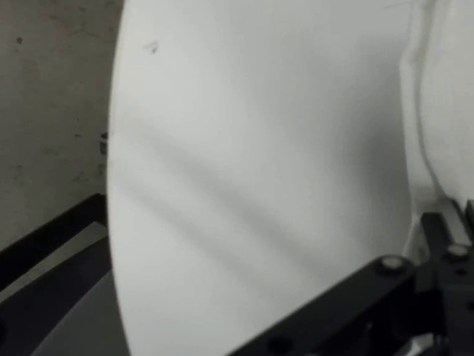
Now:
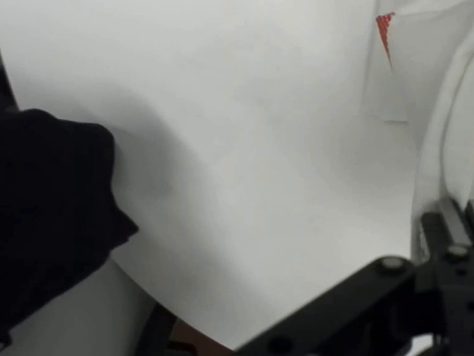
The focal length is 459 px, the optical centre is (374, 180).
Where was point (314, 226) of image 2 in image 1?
out of view
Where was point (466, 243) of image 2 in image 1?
on the gripper
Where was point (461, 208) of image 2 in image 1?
on the gripper
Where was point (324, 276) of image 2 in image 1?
out of view
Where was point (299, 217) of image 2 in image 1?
out of view
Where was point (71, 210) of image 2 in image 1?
out of view
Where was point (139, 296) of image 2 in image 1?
out of view
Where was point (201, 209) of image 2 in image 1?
out of view
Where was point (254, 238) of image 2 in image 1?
out of view
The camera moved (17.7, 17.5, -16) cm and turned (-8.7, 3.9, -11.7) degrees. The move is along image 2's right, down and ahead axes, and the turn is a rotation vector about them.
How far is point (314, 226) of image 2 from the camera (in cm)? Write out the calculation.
Same point in image 1: out of view, so can't triangulate
Depth ≈ 53.4 cm
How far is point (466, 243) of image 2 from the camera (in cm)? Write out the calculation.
Same point in image 1: it moves with the camera, so can't triangulate
Depth ≈ 13.8 cm
